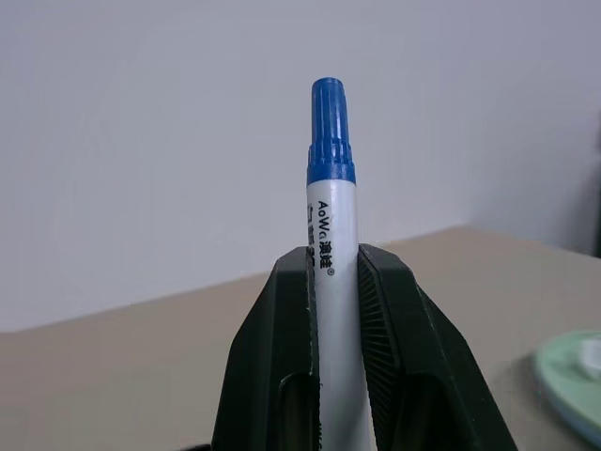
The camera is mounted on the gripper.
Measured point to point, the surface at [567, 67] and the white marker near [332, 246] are 99.2 cm apart.
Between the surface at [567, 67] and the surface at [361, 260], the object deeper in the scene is the surface at [567, 67].
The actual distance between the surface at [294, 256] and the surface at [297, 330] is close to 2.8 cm.
